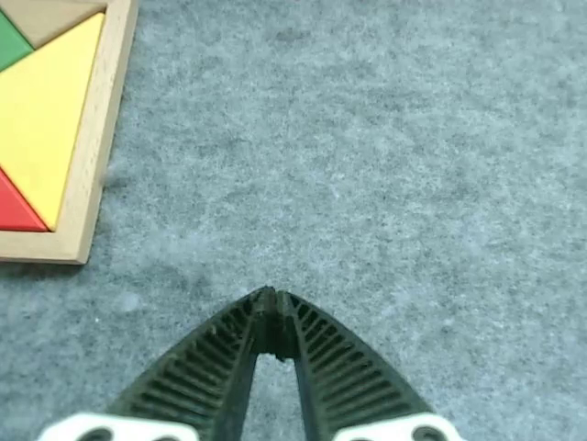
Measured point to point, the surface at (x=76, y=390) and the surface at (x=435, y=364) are 12.3 cm apart.
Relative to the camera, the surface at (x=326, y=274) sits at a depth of 15.5 cm.
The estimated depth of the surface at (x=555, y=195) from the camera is 16.8 cm.
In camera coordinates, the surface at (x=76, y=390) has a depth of 13.9 cm.
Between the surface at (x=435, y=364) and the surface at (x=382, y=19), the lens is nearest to the surface at (x=435, y=364).
